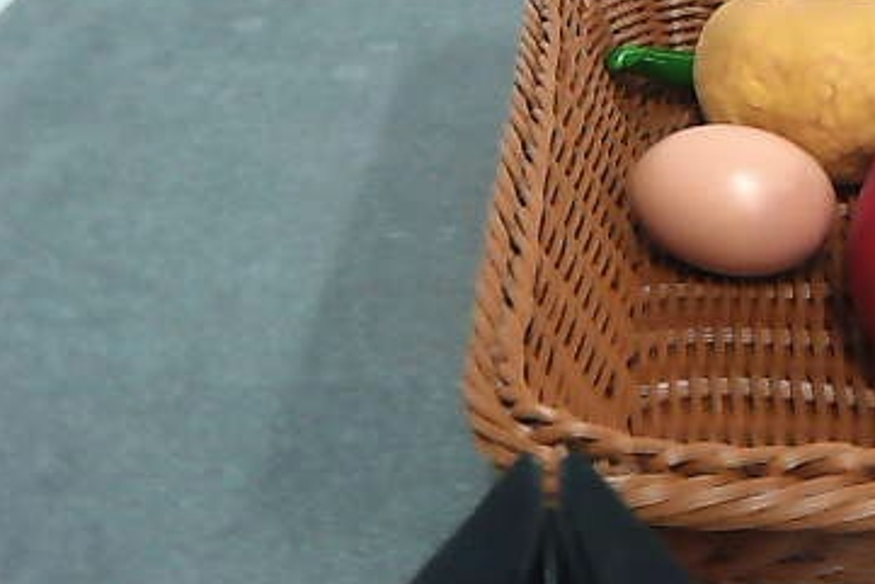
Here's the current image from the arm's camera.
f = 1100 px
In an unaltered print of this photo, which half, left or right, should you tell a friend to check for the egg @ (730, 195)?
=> Right
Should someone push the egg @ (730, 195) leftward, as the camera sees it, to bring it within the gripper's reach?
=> Yes
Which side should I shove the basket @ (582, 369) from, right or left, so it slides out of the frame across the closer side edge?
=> Left
